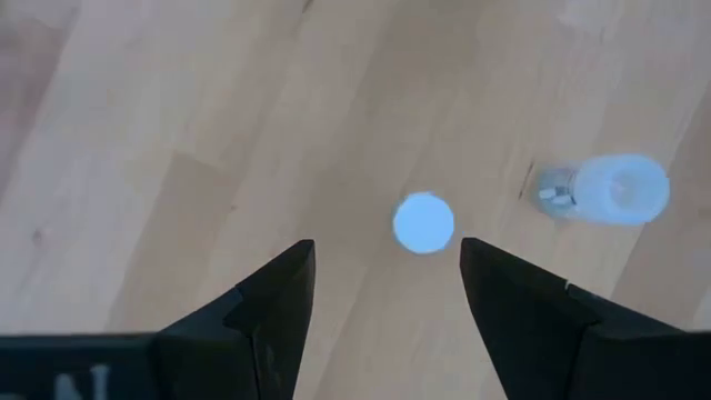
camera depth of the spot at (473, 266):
97 millimetres.
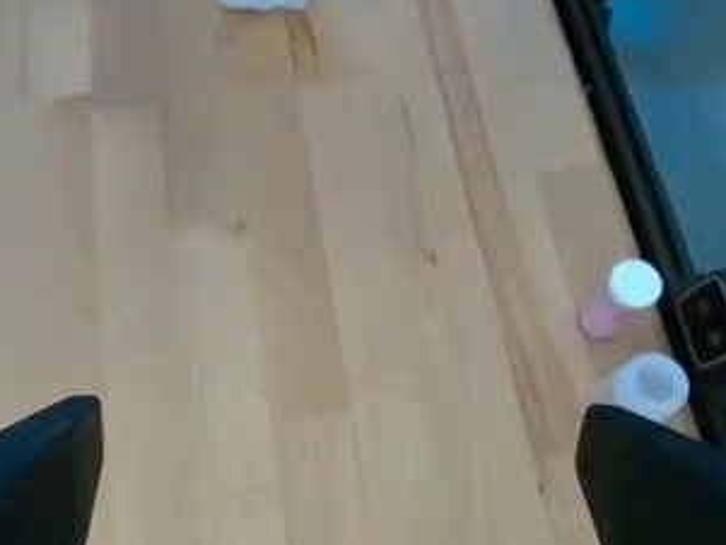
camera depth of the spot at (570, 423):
453 millimetres.
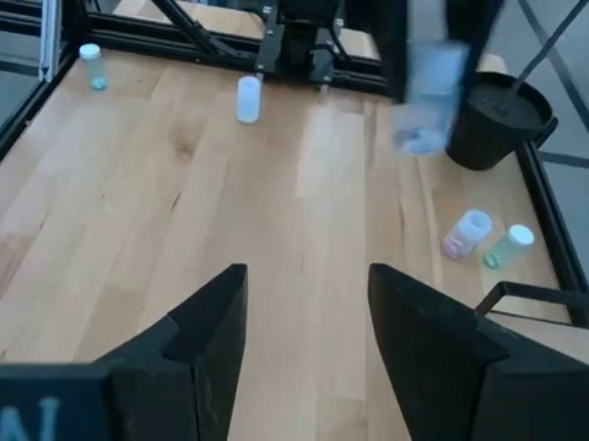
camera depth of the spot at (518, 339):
70 millimetres.
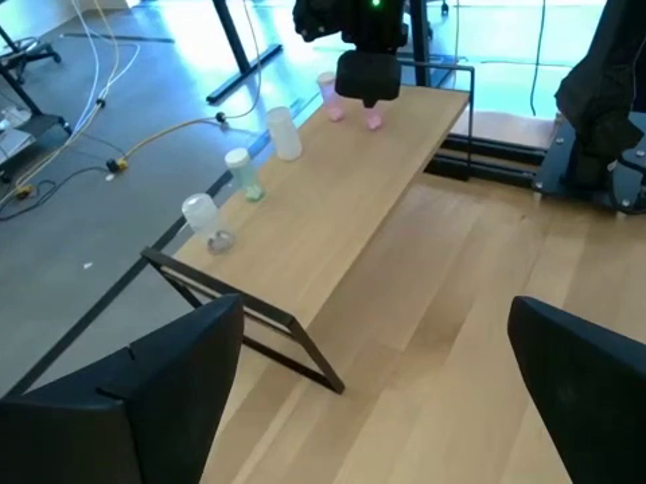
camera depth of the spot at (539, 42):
2499 millimetres.
